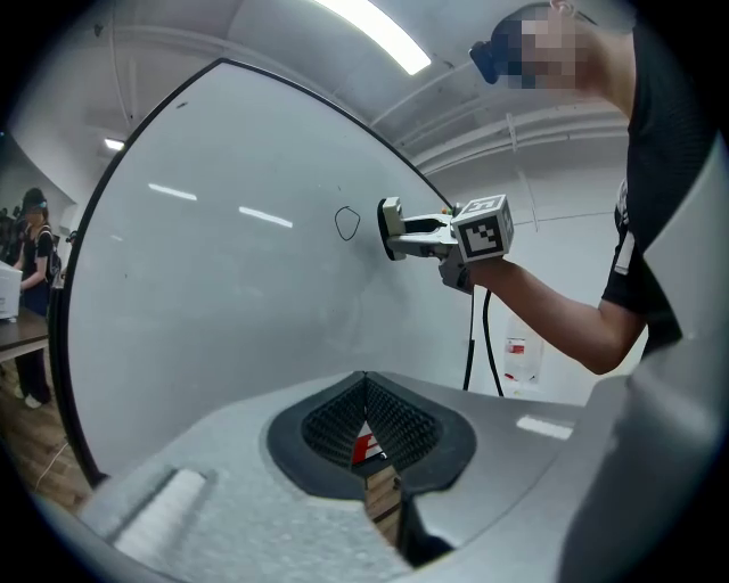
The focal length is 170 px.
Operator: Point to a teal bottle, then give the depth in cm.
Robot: No teal bottle visible
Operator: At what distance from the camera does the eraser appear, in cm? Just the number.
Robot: 29.2
